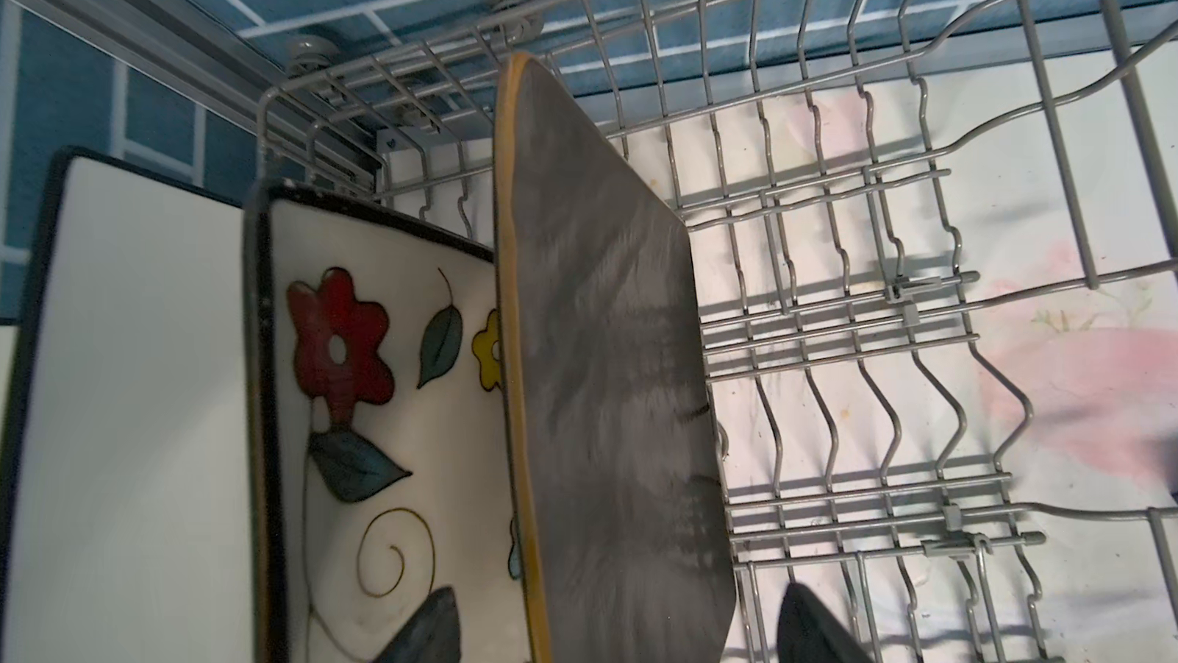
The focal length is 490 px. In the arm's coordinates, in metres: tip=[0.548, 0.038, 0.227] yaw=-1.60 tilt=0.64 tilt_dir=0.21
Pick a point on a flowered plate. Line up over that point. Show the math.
Flowered plate: pixel (352, 508)
Where the gripper would land: (662, 497)
Error right in the picture ≈ -0.078 m
Error up in the picture ≈ 0.007 m (as if seen from straight overhead; perspective puts the point's pixel below the landing spot)
Picture right, in the arm's axes = (cos(yaw), sin(yaw)) = (cos(-1.60), sin(-1.60)) = (-0.029, -1.000)
Picture up, in the arm's axes = (-sin(yaw), cos(yaw)) = (1.000, -0.029)
Move = error right · picture right + error up · picture up = -0.078 · (-0.029, -1.000) + 0.007 · (1.000, -0.029) = (0.009, 0.078) m
New position = tip + move = (0.548, 0.038) + (0.009, 0.078) = (0.557, 0.116) m
Distance to move = √(0.009² + 0.078²) = 0.079 m
Lined up before moving (within 0.02 m)? 0.079 ≥ 0.02, so no
